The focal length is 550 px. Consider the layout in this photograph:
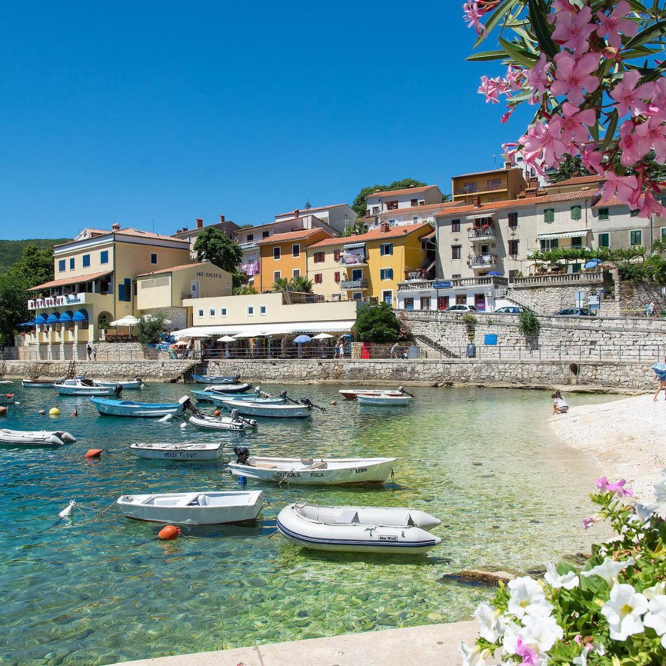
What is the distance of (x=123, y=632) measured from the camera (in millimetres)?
7438

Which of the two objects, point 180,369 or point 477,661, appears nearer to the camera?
point 477,661

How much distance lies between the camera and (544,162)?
93.1 inches

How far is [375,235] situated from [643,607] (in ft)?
180

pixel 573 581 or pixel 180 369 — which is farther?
pixel 180 369

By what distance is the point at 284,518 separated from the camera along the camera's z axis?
34.0 feet

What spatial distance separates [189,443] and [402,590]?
11539 millimetres

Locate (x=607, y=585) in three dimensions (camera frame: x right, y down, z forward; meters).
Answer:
(1.36, 1.25, 2.72)

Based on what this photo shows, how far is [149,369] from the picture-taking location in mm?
49906

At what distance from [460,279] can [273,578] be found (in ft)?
138

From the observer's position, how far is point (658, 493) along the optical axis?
9.74 feet

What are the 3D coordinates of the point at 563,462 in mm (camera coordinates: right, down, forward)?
(6753, 3796, 16000)

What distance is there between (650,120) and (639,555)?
231 centimetres

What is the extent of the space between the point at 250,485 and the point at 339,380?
28.3 metres

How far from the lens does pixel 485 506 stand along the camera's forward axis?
482 inches

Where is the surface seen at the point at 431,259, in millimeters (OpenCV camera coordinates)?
(10333, -7694, 57125)

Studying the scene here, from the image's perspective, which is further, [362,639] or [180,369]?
[180,369]

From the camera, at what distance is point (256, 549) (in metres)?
10.3

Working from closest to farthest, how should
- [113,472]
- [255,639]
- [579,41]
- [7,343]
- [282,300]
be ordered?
[579,41] < [255,639] < [113,472] < [282,300] < [7,343]

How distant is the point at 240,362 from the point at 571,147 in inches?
1814

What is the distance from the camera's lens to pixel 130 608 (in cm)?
806

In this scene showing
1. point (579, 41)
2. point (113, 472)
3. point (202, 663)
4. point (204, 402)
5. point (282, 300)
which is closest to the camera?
point (579, 41)

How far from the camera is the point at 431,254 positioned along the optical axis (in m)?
57.5
